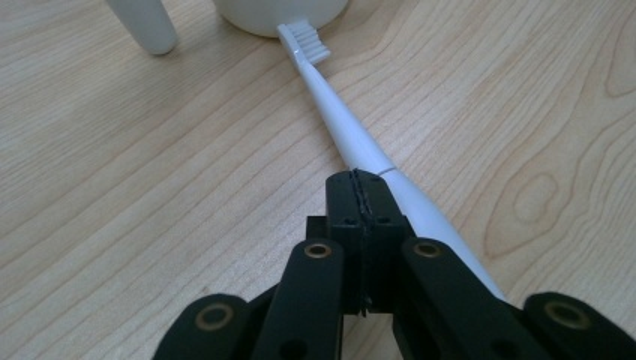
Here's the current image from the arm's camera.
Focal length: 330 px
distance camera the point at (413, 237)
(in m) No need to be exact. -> 0.08
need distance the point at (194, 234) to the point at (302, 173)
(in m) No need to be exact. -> 0.05
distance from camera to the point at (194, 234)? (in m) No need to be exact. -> 0.12
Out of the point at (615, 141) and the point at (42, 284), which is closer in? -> point at (42, 284)
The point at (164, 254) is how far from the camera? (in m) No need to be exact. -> 0.12
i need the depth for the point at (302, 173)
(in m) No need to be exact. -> 0.13
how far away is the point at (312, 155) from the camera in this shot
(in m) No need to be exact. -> 0.13
